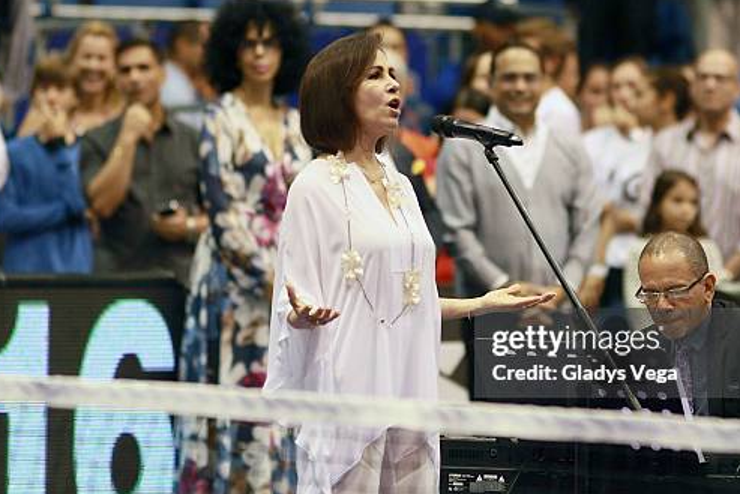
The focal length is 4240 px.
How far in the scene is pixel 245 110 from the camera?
17666 mm

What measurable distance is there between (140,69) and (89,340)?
4.99 metres

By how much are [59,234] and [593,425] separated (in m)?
10.7

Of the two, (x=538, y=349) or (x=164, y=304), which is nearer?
(x=538, y=349)

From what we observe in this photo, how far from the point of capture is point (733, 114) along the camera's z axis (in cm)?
2361

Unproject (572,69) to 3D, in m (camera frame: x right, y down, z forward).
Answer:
(1.28, -1.12, 26.72)

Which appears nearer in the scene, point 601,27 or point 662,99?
point 662,99

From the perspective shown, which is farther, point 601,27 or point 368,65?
point 601,27

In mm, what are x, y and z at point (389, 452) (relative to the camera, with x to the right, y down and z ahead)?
(56, 592, 12204)

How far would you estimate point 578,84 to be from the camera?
28.4 meters

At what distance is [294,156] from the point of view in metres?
17.5

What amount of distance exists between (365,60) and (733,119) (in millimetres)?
11101

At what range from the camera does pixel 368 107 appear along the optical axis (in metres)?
12.6

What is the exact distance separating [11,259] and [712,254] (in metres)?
3.72

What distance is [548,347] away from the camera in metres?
13.6

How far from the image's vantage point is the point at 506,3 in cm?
2950

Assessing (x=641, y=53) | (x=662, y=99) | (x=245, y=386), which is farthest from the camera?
(x=641, y=53)

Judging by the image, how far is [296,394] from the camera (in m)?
11.4

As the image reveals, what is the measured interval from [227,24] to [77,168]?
3.01 metres

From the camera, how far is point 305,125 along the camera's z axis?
12.7 metres

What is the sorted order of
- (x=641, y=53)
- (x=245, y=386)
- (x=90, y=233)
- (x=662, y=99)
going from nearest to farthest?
(x=245, y=386), (x=90, y=233), (x=662, y=99), (x=641, y=53)

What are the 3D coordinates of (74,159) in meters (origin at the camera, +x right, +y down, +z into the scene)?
(-1.47, -0.43, 21.07)

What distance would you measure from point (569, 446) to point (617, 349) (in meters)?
0.94
